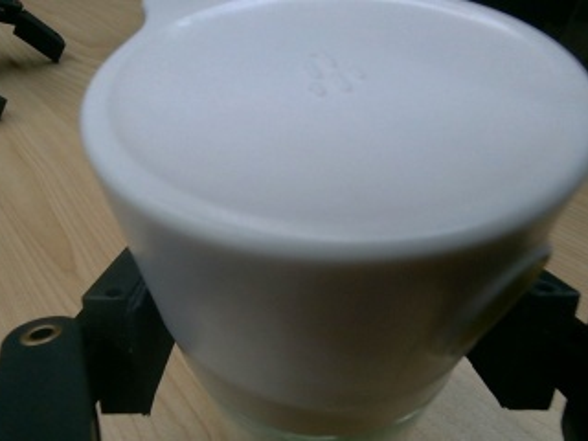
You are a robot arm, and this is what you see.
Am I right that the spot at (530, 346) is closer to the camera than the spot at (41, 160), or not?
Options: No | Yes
Yes

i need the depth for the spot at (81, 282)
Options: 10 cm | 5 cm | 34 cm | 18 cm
18 cm

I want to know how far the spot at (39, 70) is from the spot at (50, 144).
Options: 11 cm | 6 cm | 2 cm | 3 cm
11 cm

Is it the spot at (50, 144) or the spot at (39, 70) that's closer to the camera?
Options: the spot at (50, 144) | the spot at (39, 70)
the spot at (50, 144)

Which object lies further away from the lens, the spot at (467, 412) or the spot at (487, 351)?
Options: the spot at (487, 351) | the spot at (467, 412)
the spot at (467, 412)

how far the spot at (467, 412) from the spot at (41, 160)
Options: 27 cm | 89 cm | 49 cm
27 cm

